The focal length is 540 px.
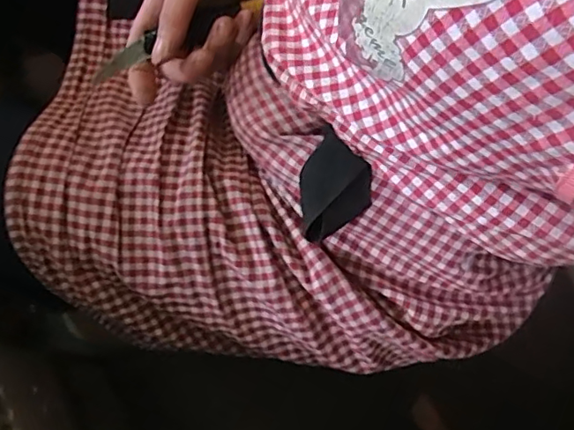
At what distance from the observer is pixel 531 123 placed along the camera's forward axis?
18.7 cm

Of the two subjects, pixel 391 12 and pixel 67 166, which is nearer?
pixel 391 12

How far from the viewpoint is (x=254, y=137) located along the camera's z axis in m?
0.370

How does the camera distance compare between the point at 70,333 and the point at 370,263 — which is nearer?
the point at 370,263

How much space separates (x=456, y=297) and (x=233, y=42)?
0.242 meters

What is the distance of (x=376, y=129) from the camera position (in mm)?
275

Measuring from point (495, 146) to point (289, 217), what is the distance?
0.647 ft

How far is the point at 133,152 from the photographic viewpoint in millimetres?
412

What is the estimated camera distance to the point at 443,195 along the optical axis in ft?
0.963

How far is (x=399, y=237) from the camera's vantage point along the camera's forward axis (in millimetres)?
358

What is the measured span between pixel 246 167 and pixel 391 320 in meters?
0.151

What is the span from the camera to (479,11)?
0.167 m

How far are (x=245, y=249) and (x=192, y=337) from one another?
0.115 metres

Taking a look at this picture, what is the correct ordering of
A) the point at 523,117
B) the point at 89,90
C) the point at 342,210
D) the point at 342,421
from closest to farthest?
the point at 523,117
the point at 342,210
the point at 89,90
the point at 342,421

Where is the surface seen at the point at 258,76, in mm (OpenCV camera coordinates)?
(-19, -96, 362)

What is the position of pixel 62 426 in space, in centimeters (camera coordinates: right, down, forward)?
(-21.4, 19.7, 55.7)

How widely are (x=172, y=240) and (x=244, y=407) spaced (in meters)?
0.457

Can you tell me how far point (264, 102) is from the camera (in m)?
0.362

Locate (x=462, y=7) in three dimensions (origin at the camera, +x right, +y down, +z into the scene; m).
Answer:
(0.058, -0.069, 0.171)

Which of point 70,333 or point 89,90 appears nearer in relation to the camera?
point 89,90

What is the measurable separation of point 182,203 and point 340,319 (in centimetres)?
13.7

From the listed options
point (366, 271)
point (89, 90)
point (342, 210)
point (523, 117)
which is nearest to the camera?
point (523, 117)

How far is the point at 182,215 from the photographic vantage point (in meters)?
0.390
